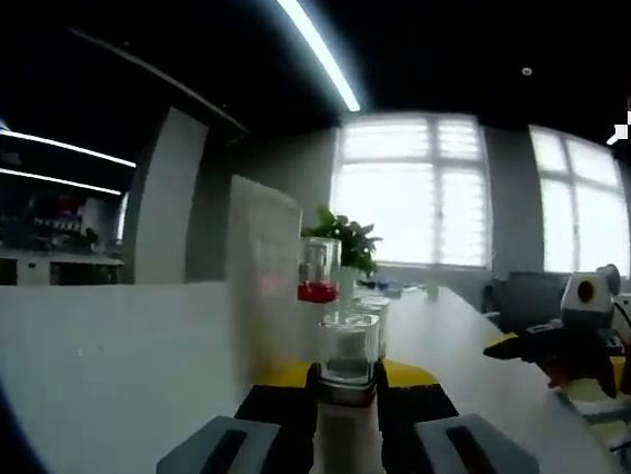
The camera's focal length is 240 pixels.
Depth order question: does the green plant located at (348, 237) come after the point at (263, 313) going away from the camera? yes
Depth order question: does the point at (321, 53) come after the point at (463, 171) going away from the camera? no
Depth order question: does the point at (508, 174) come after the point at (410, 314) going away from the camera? yes
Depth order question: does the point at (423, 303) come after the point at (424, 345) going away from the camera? yes
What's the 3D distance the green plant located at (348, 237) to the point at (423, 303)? The 3D distance between the green plant located at (348, 237) and the point at (423, 303) comes to 40 centimetres.
